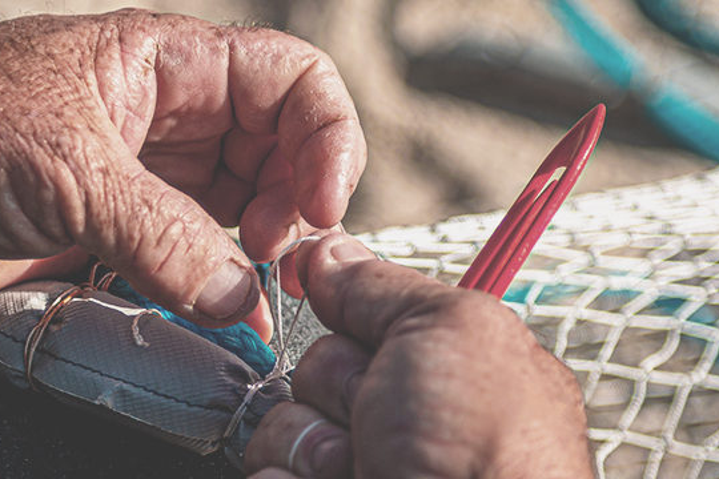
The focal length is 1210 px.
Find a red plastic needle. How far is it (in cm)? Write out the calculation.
Location: (534, 208)
Endpoints: (478, 289), (603, 105)
Size in the image = √((603 - 478)² + (289 - 105)²) = 222 px
True size ≈ 6.0 cm
Depth = focal length × true size / size in the image = 1210 × 6.0 / 222 = 32.7 cm
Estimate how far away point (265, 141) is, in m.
0.427
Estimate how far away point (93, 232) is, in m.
0.322
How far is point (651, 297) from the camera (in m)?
0.422
